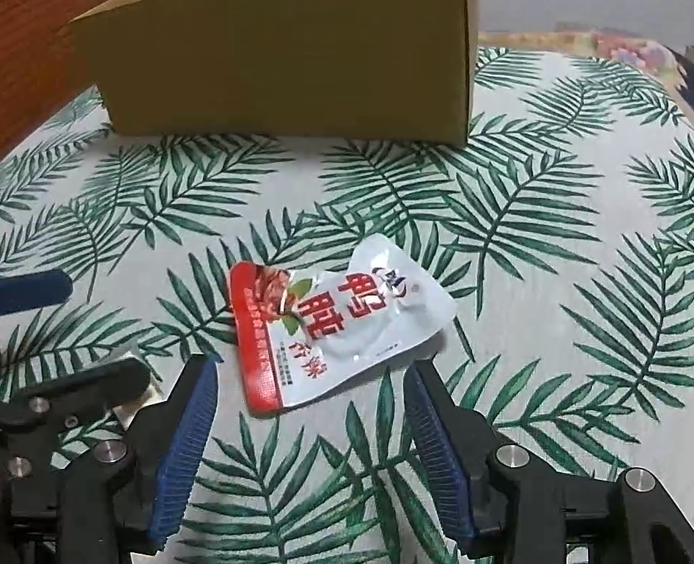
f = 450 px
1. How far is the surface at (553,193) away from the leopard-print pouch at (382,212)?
not in this picture
2. what depth is the brown cardboard box at (282,47) at
10.2 in
3. how far the surface at (544,515) from the surface at (411,30)
9.8 in
4. Give me the depth of the red-and-white foil pouch at (333,334).
7.4 in
